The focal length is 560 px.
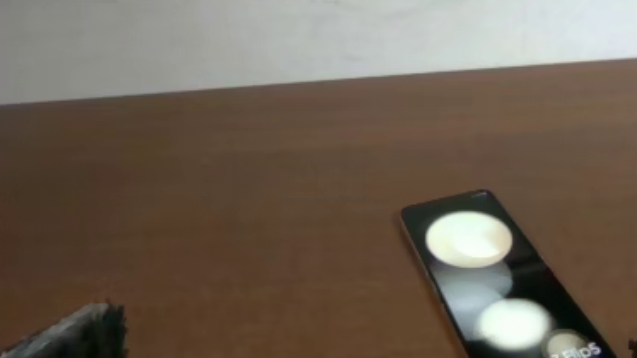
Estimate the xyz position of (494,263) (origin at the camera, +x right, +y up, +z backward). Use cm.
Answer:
(10.8, -5.2, -33.3)

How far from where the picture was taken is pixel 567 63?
22.71 inches

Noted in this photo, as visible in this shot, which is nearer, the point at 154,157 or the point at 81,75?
the point at 154,157

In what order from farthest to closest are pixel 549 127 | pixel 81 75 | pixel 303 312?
pixel 81 75, pixel 549 127, pixel 303 312

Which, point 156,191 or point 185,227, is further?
point 156,191

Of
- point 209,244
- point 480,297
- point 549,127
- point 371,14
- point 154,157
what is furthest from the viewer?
point 371,14

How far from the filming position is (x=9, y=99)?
69.4 cm

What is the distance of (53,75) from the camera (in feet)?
2.20

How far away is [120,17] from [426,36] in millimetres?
330

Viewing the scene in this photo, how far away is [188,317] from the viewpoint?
351 mm

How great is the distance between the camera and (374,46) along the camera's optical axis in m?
0.60

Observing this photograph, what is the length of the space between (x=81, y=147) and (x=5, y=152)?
3.02 inches

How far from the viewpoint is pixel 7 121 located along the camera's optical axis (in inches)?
25.67

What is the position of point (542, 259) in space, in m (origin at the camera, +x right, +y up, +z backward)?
(0.137, -0.050, -0.329)

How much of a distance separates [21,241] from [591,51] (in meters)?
0.57

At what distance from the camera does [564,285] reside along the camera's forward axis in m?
0.32

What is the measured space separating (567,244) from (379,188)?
0.15m

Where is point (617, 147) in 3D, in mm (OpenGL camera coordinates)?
(247, 26, -430)

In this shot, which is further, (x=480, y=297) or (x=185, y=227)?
(x=185, y=227)

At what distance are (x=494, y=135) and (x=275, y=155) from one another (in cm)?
19.4

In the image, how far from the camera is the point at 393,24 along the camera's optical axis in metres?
0.58

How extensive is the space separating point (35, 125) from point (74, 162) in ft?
0.40

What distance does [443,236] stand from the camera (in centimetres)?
36.3
